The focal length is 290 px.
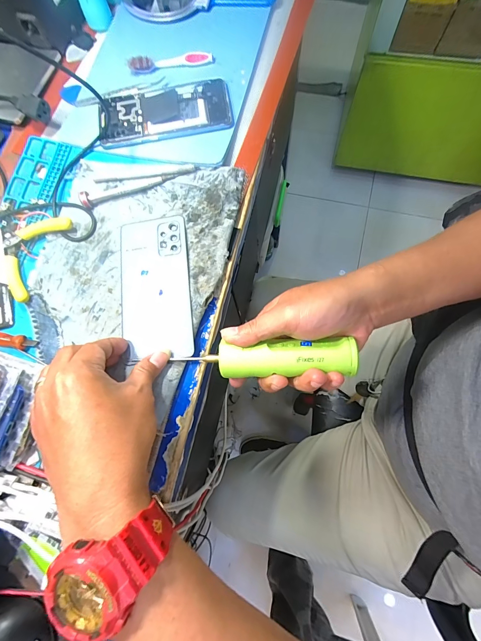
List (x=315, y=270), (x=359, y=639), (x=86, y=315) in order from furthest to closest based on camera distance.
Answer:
(x=315, y=270), (x=359, y=639), (x=86, y=315)

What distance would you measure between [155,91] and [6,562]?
1.687 ft

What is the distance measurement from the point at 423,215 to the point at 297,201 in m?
0.518

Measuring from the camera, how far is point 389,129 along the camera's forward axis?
103.8cm

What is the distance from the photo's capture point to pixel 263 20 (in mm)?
404

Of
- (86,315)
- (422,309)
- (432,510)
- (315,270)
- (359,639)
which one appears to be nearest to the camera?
(422,309)

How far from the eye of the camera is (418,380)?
1.091 ft

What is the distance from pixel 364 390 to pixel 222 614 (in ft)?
1.293

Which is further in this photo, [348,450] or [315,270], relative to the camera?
[315,270]

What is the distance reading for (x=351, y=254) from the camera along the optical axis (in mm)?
1358

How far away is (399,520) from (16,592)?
0.427 m

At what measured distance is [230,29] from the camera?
413mm

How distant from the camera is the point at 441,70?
0.829m

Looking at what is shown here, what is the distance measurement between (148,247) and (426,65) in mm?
1026

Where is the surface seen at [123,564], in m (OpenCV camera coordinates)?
(-0.062, 0.129, 0.154)

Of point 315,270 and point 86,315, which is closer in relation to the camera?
point 86,315

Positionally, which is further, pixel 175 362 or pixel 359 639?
pixel 359 639

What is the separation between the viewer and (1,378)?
256 millimetres

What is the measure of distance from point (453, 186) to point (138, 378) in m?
1.443

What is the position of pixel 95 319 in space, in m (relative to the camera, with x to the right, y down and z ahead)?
(-0.151, -0.001, 0.304)

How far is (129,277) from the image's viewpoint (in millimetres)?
311

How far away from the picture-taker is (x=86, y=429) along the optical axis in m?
0.193

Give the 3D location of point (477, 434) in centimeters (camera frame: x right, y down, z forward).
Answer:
(21.0, 10.0, 25.9)
